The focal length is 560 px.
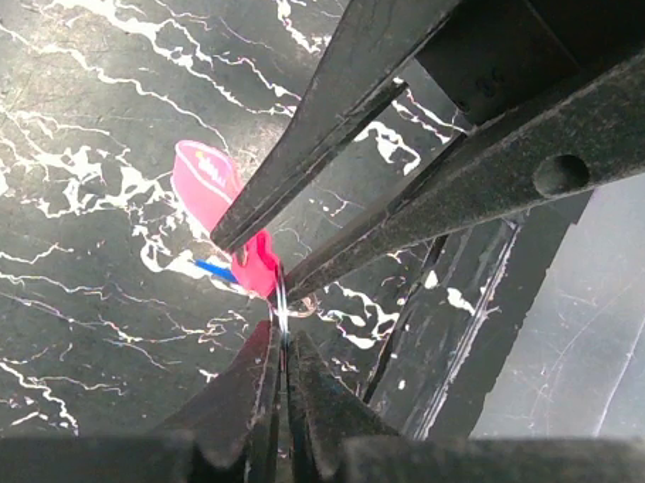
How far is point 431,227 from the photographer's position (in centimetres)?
11.9

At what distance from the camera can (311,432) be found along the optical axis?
7.6 cm

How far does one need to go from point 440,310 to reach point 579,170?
0.397m

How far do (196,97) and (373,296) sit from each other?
208mm

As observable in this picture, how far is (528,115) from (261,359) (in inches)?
2.66

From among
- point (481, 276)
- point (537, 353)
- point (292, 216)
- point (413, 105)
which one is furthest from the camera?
point (537, 353)

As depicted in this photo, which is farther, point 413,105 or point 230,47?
point 413,105

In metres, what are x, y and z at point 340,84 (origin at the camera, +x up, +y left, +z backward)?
(0.031, -0.004, -0.111)

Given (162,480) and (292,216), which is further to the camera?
(292,216)

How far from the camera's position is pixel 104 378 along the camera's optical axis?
376 mm

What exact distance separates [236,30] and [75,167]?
0.143m

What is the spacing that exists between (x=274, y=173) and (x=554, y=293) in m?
0.479

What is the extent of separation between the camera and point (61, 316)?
14.17 inches

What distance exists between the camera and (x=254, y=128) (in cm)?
39.8

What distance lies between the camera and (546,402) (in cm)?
55.8

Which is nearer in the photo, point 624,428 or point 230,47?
point 230,47

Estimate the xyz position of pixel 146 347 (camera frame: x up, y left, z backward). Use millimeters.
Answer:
(-75, 125, -386)

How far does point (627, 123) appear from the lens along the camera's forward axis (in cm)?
9.2

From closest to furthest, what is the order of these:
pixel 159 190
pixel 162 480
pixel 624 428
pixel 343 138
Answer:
pixel 162 480 → pixel 343 138 → pixel 159 190 → pixel 624 428

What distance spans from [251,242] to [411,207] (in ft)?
0.191

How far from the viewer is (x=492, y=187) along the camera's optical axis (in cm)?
11.0

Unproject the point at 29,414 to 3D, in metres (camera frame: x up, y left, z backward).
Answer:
(-0.117, 0.198, -0.359)

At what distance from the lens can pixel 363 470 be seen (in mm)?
33
